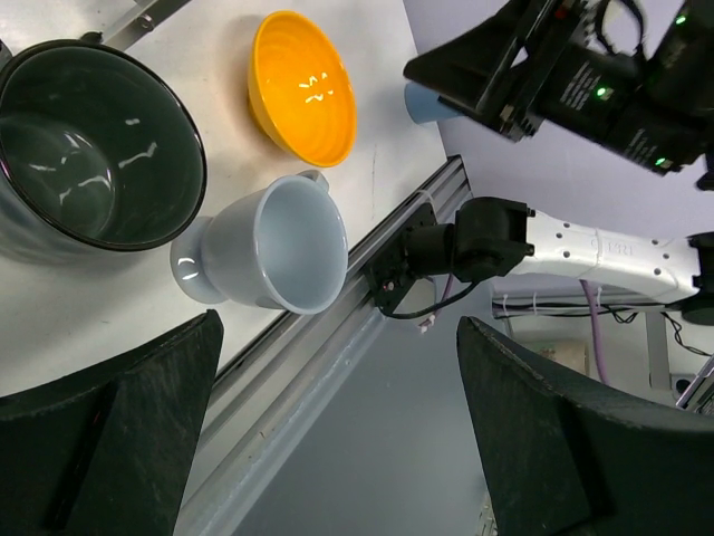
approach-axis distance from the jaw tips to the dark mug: 5.0in
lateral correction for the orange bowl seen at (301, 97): Left
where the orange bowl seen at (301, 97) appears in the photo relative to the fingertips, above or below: Above
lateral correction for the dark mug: Left by 5.6in
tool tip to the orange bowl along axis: 11.6in
